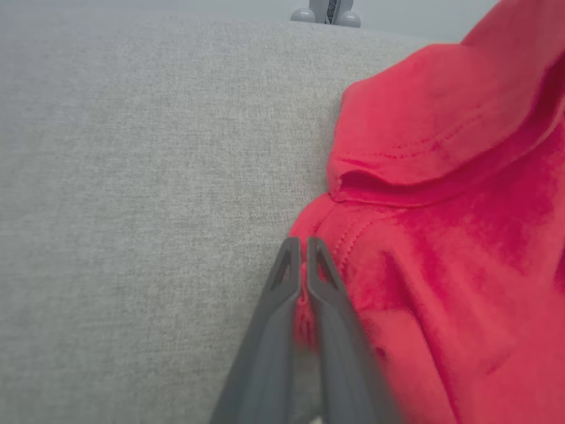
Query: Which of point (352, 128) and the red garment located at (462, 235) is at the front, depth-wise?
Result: The red garment located at (462, 235) sits closer.
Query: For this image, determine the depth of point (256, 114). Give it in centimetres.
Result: It's 14.7 centimetres away.
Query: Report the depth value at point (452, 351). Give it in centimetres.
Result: 7.7 centimetres.
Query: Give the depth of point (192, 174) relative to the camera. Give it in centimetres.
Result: 12.3 centimetres.
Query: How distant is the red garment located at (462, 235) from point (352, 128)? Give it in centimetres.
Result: That's roughly 6.1 centimetres.
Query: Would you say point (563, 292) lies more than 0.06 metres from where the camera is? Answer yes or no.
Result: yes
